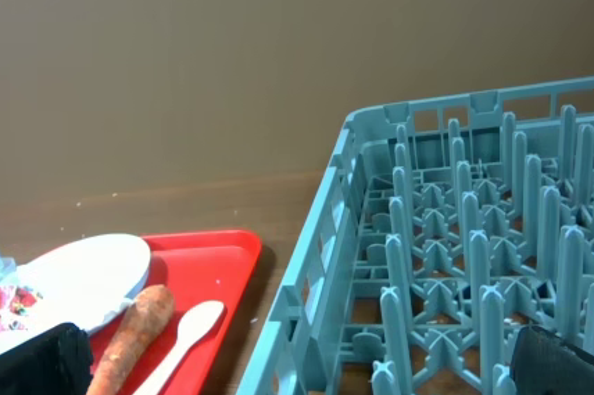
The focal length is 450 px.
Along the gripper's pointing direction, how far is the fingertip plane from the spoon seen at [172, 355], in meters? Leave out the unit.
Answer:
0.198
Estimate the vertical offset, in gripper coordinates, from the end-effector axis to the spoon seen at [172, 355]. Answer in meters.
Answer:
down 0.206
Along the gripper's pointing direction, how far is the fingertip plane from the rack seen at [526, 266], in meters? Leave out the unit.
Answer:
0.222
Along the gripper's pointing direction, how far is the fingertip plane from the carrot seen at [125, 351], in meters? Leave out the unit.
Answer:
0.188
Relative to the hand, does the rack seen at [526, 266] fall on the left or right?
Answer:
right
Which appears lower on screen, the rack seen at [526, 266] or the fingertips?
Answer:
the fingertips
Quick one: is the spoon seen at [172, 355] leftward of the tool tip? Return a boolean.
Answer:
true
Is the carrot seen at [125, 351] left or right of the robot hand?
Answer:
left
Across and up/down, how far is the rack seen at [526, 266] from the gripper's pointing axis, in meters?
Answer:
right 0.177, then down 0.136
